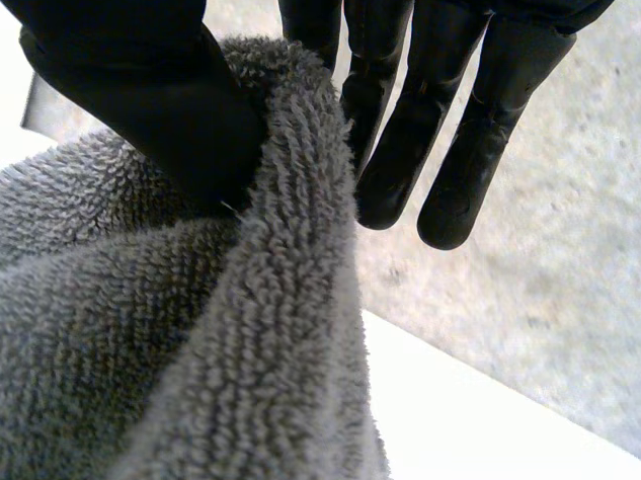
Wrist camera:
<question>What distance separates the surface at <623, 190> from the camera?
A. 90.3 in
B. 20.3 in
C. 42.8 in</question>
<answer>B. 20.3 in</answer>
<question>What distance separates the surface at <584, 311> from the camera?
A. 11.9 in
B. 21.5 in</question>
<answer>B. 21.5 in</answer>
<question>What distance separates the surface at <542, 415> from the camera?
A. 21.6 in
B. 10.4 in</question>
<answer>A. 21.6 in</answer>
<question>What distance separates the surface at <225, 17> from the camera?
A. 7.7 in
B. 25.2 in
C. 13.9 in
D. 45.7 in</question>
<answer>B. 25.2 in</answer>
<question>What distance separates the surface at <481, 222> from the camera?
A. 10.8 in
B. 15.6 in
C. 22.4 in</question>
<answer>C. 22.4 in</answer>
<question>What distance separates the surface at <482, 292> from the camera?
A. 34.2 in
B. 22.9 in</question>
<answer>B. 22.9 in</answer>
